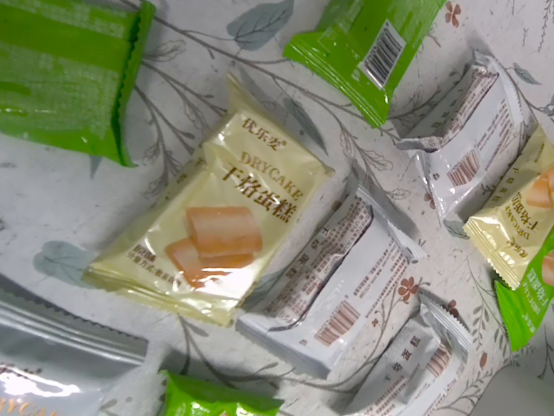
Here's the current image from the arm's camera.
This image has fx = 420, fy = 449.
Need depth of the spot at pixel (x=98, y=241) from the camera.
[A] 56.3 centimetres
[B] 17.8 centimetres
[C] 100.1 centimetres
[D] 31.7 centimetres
[B]
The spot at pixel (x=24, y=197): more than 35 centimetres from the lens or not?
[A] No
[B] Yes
[A]
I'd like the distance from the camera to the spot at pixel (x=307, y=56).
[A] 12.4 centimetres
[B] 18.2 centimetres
[B]
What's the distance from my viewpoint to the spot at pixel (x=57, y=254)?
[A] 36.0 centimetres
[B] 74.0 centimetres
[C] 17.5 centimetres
[C]
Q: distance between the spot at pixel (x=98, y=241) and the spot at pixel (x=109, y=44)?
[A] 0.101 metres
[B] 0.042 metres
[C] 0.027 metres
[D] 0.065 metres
[D]
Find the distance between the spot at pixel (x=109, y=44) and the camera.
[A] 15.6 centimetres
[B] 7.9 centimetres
[A]
